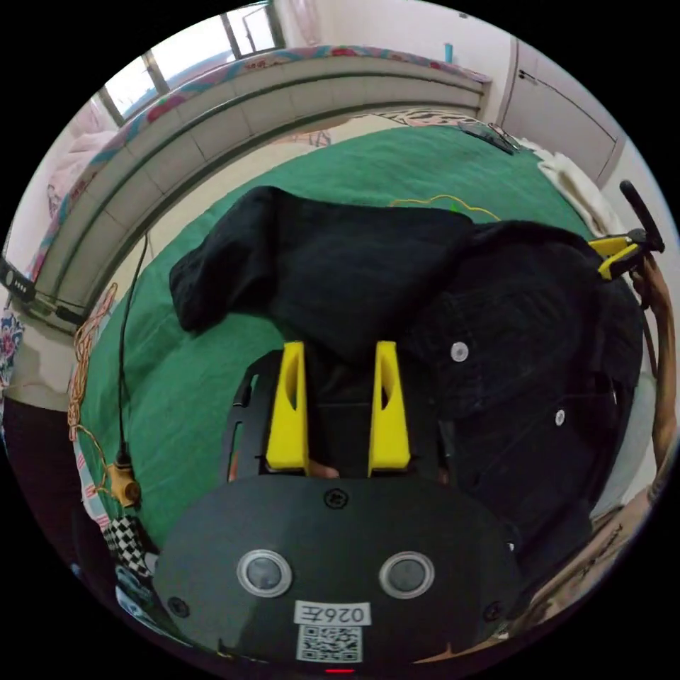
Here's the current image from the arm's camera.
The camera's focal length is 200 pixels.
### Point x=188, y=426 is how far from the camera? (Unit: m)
0.170 m.

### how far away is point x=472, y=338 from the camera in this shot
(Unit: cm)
15.5 cm.

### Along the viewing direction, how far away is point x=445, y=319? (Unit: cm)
15.9 cm.

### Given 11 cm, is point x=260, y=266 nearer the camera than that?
No.

